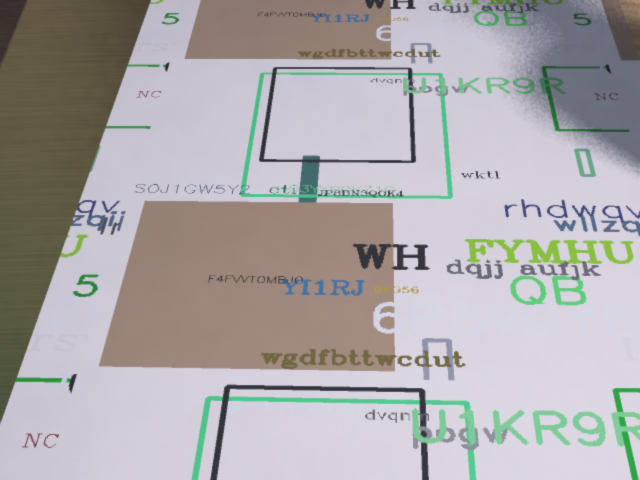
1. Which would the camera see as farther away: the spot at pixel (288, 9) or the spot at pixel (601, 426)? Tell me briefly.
the spot at pixel (288, 9)
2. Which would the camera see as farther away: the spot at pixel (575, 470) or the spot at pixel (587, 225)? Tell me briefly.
the spot at pixel (587, 225)
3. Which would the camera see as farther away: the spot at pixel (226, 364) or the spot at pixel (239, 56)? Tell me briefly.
the spot at pixel (239, 56)
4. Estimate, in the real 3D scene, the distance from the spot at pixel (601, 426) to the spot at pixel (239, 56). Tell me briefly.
Around 23.3 centimetres, point to point.
